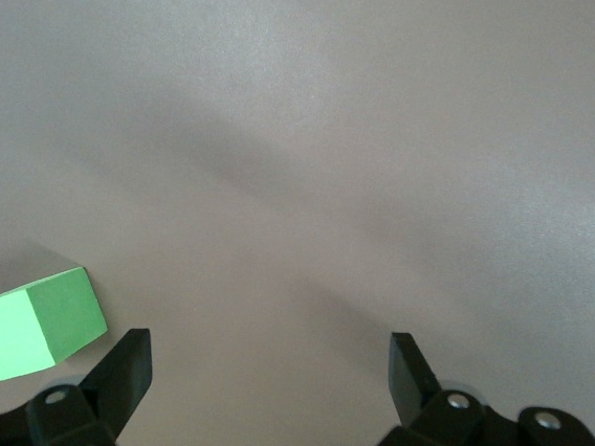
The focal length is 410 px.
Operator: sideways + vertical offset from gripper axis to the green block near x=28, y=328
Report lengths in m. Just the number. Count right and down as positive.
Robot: (-0.180, 0.040)
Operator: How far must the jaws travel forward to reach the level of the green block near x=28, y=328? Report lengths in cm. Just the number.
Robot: 11.8
